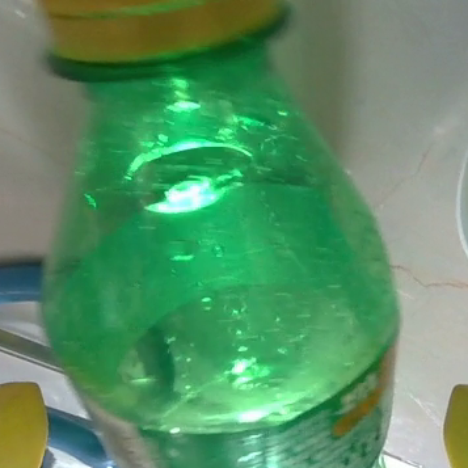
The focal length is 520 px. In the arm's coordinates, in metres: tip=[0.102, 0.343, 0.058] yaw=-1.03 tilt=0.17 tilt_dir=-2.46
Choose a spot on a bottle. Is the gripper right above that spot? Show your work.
Bottle: pixel (223, 317)
Going straight down, the gripper lands at: (247, 409)
Offset right in the picture ≈ -0.005 m
Offset up in the picture ≈ 0.027 m
Picture right, in the arm's axes = (cos(yaw), sin(yaw)) = (cos(-1.03), sin(-1.03)) = (0.515, -0.857)
Picture up, in the arm's axes = (-sin(yaw), cos(yaw)) = (0.857, 0.515)
Move = offset right * picture right + offset up * picture up = -0.005 * (0.515, -0.857) + 0.027 * (0.857, 0.515) = (0.021, 0.018) m
Target = tip + move = (0.102, 0.343) + (0.021, 0.018) = (0.123, 0.361) m
Length of the move = sqrt(0.021^2 + 0.018^2) = 0.028 m
Lined up (within 0.02 m)? 0.028 >= 0.02, so no
